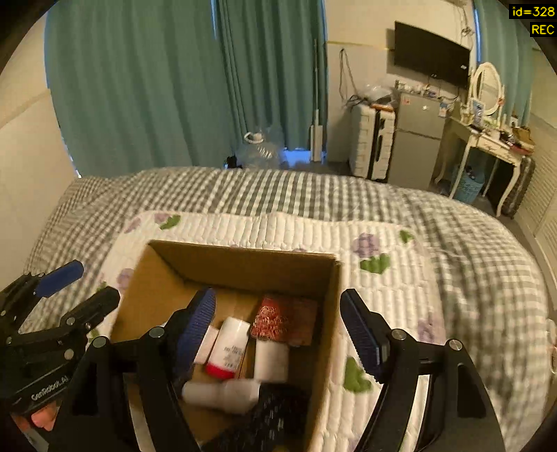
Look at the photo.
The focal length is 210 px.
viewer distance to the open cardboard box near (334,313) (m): 0.164
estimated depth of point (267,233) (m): 0.333
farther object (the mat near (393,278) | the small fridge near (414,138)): small fridge
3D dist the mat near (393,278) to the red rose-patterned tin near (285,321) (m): 0.155
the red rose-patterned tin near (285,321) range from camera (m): 0.241
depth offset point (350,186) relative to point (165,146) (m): -0.726
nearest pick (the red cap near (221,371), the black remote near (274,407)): black remote
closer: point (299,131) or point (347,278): point (347,278)
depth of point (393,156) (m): 1.398
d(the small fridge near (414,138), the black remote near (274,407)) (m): 1.728
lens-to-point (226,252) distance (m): 0.207
